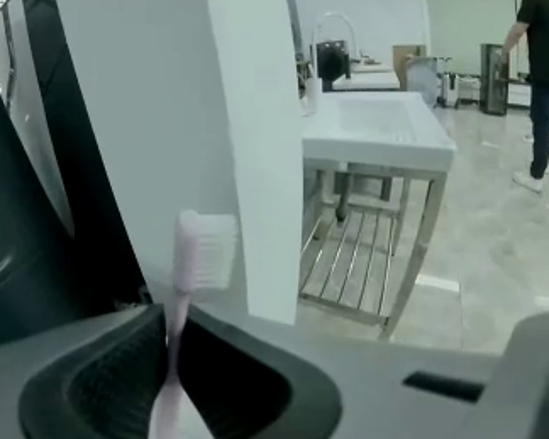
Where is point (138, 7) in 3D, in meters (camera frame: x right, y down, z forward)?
(-0.114, -0.207, 0.172)

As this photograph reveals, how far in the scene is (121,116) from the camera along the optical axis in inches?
9.99

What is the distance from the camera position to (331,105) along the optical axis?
3.238 feet

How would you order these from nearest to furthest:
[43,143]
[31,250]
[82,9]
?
[82,9], [31,250], [43,143]

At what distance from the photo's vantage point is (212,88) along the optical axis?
20.5 centimetres

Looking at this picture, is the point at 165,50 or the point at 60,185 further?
the point at 60,185

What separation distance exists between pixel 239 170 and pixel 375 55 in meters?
5.662

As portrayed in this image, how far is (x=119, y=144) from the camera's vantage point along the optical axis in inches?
11.02

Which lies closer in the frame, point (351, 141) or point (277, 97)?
point (277, 97)

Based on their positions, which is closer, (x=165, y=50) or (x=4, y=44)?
(x=165, y=50)

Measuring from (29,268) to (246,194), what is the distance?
402 mm

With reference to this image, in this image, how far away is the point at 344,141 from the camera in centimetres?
70.2

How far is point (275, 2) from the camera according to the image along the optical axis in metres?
0.267

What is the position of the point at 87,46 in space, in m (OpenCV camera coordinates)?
(-0.216, -0.219, 0.213)

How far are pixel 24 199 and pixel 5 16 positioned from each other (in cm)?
58.4

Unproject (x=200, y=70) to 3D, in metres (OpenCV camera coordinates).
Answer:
(-0.057, -0.132, 0.197)

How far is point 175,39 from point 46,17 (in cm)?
49.9

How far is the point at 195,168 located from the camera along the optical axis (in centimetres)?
26.0

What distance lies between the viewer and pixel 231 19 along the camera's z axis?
7.55 inches

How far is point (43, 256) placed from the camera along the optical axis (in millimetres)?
335

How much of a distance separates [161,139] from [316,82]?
840mm

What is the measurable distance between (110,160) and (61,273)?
10.96 inches

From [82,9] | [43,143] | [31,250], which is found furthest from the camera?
[43,143]
